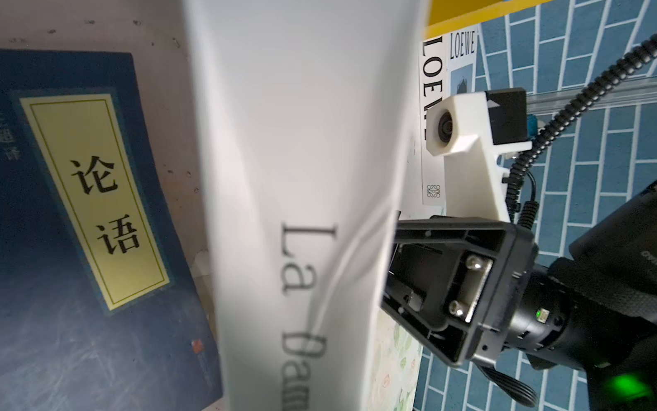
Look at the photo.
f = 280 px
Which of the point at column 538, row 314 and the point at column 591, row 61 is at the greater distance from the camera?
the point at column 591, row 61
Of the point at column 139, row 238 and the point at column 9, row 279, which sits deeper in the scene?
the point at column 139, row 238
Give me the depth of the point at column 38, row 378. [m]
0.098 m
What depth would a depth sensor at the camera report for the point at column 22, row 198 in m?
0.094 m
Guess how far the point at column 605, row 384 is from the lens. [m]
0.170 m
